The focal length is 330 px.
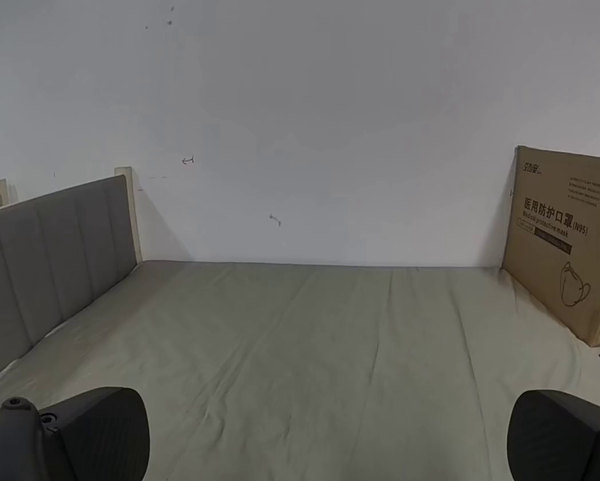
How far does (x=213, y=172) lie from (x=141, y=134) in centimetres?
34.1

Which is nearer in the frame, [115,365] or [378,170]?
[115,365]

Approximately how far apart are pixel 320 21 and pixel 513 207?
1005 mm

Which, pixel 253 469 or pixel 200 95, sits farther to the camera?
pixel 200 95

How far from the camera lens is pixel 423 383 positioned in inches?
22.80

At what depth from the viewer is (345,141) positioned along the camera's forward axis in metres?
1.09

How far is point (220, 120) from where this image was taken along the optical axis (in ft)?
3.61

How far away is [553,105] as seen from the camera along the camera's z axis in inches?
37.45

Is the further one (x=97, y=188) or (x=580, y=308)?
(x=97, y=188)

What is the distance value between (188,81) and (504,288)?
1342 mm

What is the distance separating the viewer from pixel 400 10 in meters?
0.92

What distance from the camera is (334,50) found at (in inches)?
39.06

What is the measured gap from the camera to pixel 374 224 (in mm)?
1167

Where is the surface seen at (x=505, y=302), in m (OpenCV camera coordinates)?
(0.640, 0.198, 0.873)

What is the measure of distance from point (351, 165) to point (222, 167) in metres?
0.47

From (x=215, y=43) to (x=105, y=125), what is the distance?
55.3 centimetres

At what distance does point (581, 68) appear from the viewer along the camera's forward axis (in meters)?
0.88

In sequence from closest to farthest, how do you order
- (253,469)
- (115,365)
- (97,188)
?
(253,469)
(115,365)
(97,188)

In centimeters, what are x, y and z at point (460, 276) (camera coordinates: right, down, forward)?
(58.1, 13.2, 108.3)

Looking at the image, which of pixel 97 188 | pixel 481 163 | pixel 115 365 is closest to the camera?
pixel 115 365

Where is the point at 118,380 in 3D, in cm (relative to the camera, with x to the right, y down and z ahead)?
(-38.4, 29.0, 58.0)

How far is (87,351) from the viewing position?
2.169 feet

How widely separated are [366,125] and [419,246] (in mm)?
494
